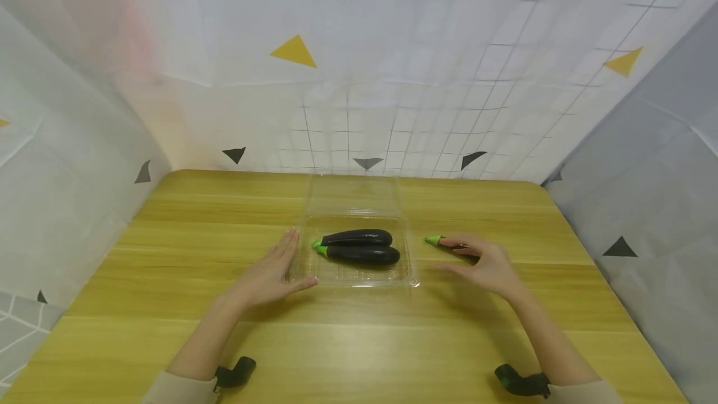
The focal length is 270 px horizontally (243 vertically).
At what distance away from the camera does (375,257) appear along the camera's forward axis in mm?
541

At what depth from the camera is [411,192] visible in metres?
0.692

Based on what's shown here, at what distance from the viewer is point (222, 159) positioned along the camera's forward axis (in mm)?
657

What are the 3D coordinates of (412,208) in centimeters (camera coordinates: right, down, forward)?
(15.0, 1.3, 65.6)

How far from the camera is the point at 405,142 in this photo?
622 mm

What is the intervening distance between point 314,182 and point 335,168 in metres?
0.069

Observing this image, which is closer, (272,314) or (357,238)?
(272,314)

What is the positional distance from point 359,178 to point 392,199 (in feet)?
0.374

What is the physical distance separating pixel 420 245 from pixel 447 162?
0.260m

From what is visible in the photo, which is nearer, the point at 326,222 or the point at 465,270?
the point at 465,270

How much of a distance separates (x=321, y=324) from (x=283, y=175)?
0.440 meters

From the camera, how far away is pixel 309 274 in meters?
0.515

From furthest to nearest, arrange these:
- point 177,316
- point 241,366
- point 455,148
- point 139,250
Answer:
point 455,148
point 139,250
point 177,316
point 241,366

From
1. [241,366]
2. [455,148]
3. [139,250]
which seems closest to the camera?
[241,366]

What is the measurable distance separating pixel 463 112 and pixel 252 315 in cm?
59.7

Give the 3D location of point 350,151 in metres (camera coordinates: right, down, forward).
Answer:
(-0.003, -0.140, 0.646)

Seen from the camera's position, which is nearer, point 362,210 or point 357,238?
point 357,238

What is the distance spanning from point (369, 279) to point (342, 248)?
0.087 meters

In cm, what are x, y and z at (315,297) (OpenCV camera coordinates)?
(-6.6, 19.0, 49.0)

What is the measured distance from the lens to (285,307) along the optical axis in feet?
1.552

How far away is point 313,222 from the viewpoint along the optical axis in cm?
58.9

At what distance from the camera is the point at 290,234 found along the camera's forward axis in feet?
1.668

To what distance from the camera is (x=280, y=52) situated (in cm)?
42.5
